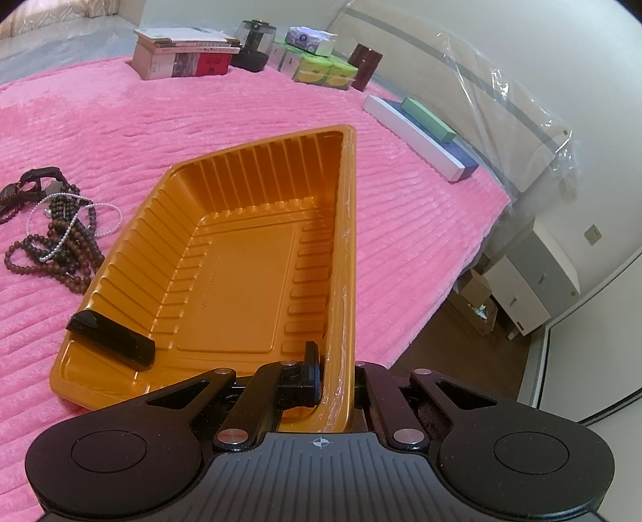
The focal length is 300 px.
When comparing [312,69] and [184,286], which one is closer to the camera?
[184,286]

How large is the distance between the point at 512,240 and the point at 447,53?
1.037 meters

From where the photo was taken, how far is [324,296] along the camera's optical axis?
195 mm

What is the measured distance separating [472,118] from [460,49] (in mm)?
407

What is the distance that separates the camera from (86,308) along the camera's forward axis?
0.545 feet

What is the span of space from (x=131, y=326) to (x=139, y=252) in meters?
0.064

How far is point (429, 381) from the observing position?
0.078 m

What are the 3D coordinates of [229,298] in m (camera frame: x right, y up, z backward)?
(-0.067, -0.014, -0.212)

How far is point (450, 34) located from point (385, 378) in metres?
1.791

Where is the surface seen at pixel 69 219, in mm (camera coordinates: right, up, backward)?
(-256, 61, -222)

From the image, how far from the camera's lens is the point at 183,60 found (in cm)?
48.7

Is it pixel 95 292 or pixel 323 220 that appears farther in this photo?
pixel 323 220

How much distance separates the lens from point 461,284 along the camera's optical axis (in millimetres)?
1282

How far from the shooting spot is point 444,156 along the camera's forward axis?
701 mm

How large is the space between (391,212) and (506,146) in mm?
1173

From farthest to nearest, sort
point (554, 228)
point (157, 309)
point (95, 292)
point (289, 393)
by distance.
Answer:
1. point (554, 228)
2. point (157, 309)
3. point (95, 292)
4. point (289, 393)

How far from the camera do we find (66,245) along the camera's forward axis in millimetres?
203

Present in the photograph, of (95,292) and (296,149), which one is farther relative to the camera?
(296,149)

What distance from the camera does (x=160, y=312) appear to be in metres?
0.231

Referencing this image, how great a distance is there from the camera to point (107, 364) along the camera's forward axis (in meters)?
0.163

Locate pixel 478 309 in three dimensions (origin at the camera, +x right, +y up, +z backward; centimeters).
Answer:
(72.3, -14.3, -125.4)

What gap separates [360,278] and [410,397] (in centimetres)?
27.8

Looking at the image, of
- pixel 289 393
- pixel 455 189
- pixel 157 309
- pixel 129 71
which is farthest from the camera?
pixel 455 189
